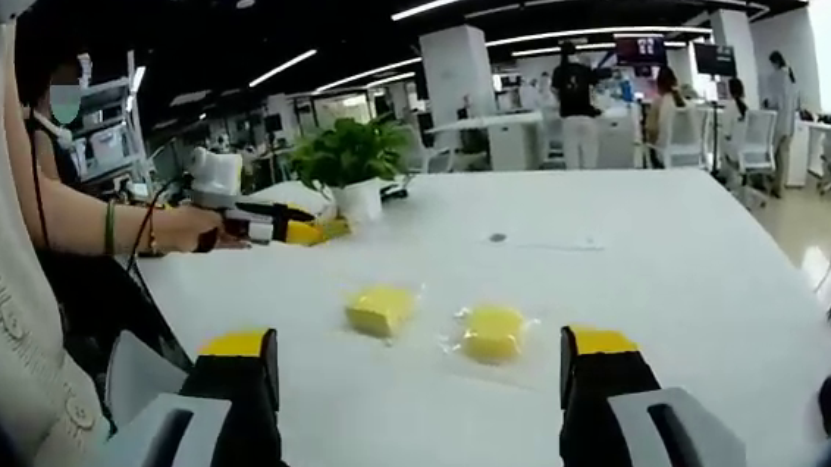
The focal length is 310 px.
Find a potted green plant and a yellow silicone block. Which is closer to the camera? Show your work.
Potted green plant: at (350, 156), depth ≈ 82.3 cm
Yellow silicone block: at (382, 307), depth ≈ 44.3 cm
Compare the depths: 44.3 < 82.3
Closer: yellow silicone block
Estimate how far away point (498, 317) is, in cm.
37.9
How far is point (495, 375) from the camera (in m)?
0.326
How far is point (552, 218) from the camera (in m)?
0.726
